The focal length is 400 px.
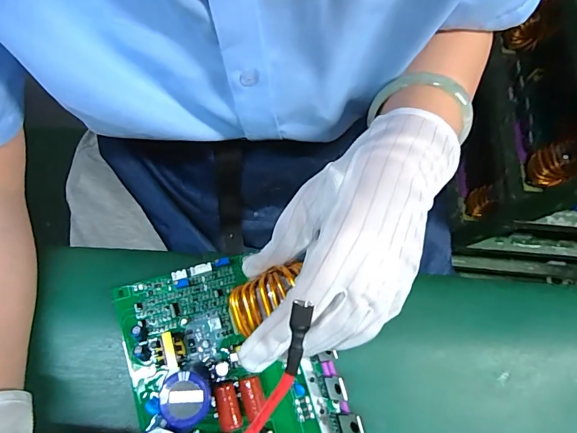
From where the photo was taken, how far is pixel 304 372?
11.15 inches

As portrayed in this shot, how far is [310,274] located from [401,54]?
17.1 centimetres

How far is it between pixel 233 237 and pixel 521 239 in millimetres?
430

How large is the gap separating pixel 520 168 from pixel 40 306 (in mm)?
533

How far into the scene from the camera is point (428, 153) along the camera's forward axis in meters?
0.26

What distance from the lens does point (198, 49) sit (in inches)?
10.27

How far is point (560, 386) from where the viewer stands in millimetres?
323

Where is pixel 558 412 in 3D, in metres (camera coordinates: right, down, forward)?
(0.188, 0.141, 0.319)

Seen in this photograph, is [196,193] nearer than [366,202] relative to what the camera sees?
No

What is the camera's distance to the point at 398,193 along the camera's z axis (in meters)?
0.24

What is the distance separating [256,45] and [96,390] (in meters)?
0.26

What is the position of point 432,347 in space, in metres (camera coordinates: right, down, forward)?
(0.102, 0.096, 0.313)

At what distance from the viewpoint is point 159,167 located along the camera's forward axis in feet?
1.39

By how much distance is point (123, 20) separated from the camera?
24.1cm

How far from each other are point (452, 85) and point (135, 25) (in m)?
0.22

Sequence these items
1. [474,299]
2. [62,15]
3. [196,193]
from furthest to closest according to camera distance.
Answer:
[196,193], [474,299], [62,15]

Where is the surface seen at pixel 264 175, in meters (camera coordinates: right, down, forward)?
(-0.026, -0.040, 0.390)

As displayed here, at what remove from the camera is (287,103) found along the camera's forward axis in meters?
0.29

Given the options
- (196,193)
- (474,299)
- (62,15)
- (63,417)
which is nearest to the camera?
(62,15)

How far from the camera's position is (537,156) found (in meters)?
0.50

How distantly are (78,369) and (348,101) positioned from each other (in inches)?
11.26

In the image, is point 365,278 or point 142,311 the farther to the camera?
point 142,311

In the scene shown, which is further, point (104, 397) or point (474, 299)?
point (474, 299)
